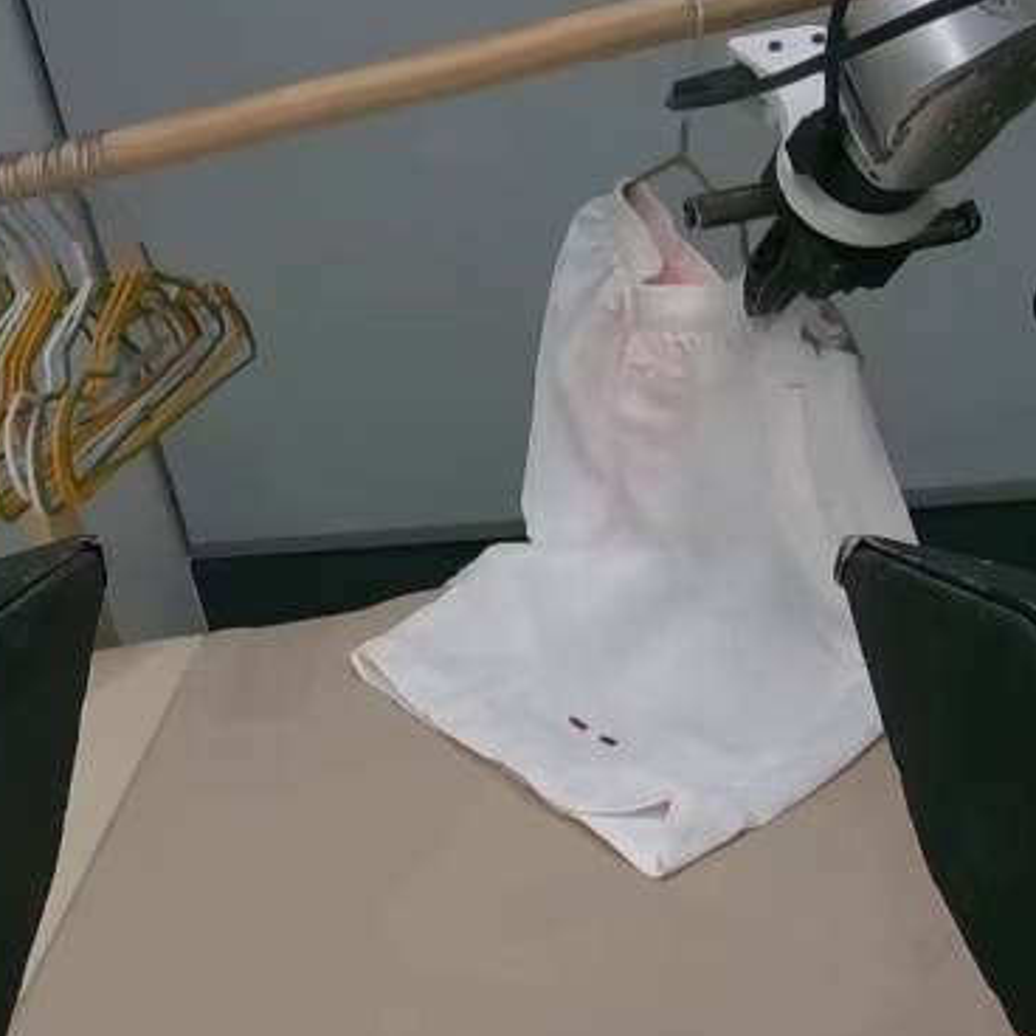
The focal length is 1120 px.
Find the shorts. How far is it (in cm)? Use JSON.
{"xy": [674, 572], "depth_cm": 61.6}
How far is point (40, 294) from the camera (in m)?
0.686
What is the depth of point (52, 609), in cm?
8.8
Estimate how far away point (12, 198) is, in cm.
66.4
